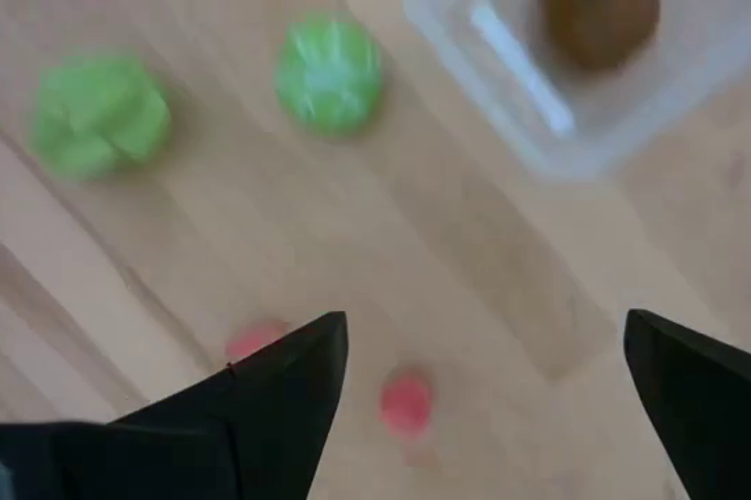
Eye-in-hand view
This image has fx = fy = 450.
Compute the lateral displacement of the brown kiwi at pixel (598, 29) from the center of the fingertips. A rough figure will do. Answer: 0.05 metres to the right
The brown kiwi at pixel (598, 29): still ahead of the fingertips after they advance 0.3 metres in the direction they face? Yes or no? Answer: No
In the eye-in-hand camera, how far vertically is the brown kiwi at pixel (598, 29) from the gripper's approach line? A rough figure will do. Answer: 0.08 metres up
